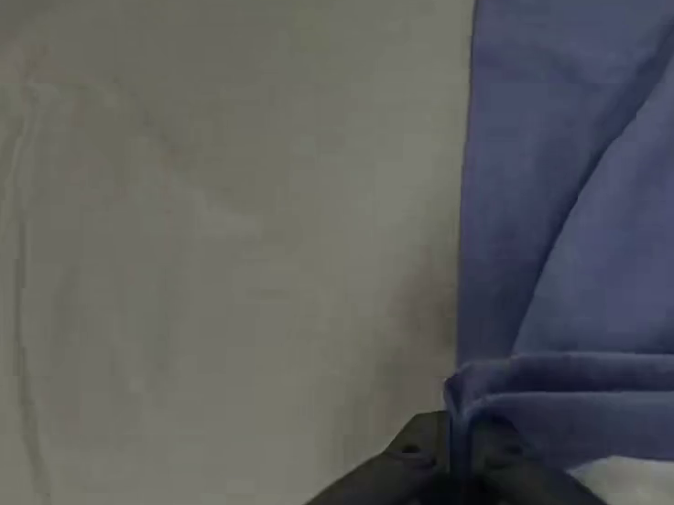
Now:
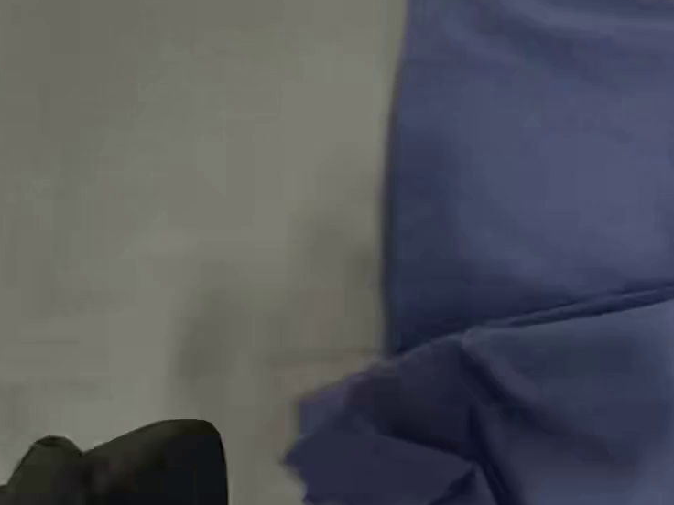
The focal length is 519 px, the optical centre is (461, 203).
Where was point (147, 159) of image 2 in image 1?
[347, 52]
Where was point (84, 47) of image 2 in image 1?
[286, 8]
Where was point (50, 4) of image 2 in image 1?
out of view
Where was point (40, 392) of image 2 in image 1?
[275, 157]
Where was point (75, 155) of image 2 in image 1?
[294, 54]
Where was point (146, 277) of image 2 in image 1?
[353, 99]
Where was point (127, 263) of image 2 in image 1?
[339, 94]
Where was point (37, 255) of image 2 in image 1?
[271, 98]
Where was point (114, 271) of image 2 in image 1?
[331, 98]
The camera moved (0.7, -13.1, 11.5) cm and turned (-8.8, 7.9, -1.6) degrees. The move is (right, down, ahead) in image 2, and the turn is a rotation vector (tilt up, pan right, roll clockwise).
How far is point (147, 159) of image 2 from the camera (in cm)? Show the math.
Same point in image 1: (347, 52)
Lens distortion: too large to triangulate
Depth by eye ≈ 17.6 cm
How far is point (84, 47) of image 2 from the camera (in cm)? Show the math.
Same point in image 1: (286, 8)
Lens distortion: too large to triangulate
Depth by eye ≈ 20.4 cm
